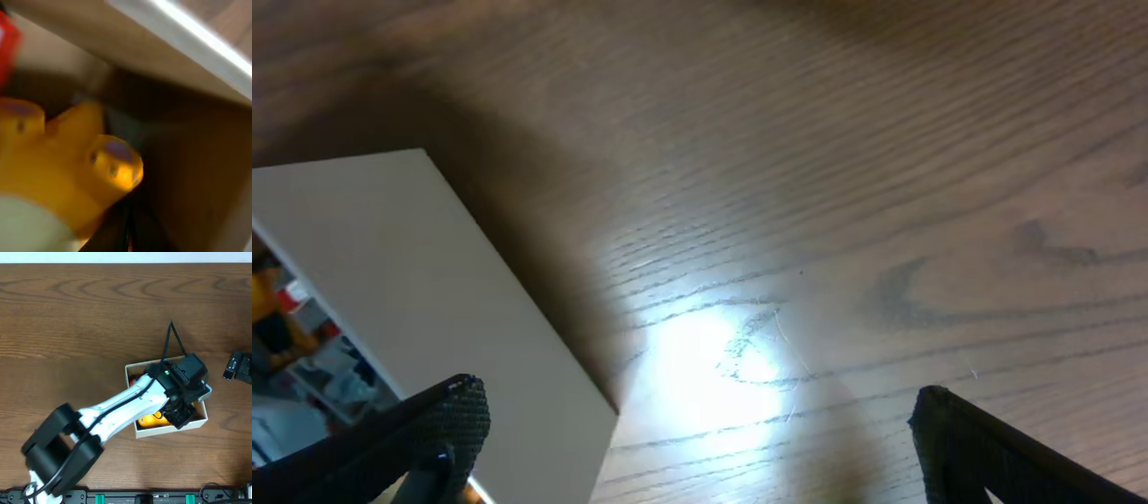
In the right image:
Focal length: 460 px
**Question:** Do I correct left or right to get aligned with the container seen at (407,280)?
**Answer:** left

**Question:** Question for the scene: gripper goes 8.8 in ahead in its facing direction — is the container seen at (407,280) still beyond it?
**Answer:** no

